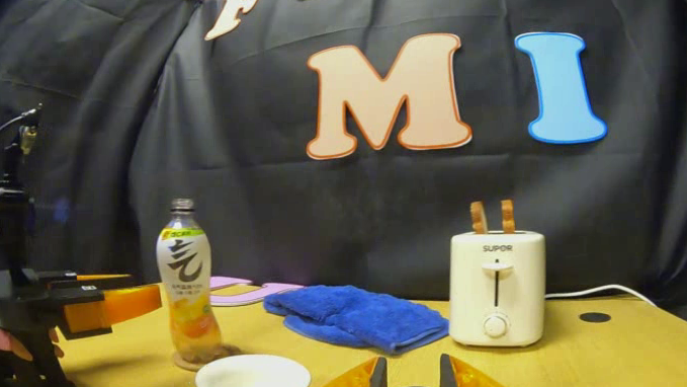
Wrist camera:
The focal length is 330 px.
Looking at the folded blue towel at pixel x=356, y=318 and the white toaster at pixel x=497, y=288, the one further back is the folded blue towel.
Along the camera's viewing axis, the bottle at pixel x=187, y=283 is 327 mm out.
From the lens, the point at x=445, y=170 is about 663 mm away.
